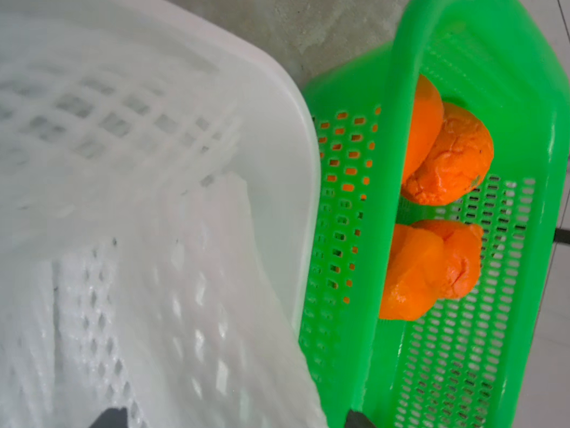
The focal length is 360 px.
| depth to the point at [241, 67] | 12.3 centimeters |
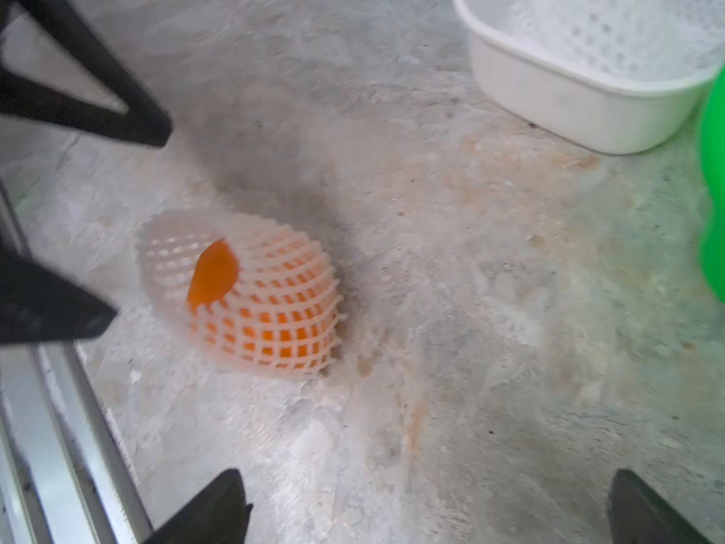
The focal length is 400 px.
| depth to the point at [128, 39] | 43.0 centimeters |
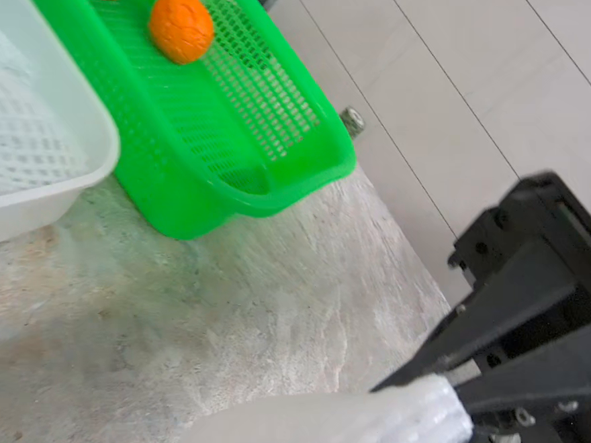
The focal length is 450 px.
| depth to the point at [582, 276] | 15.8 centimeters |
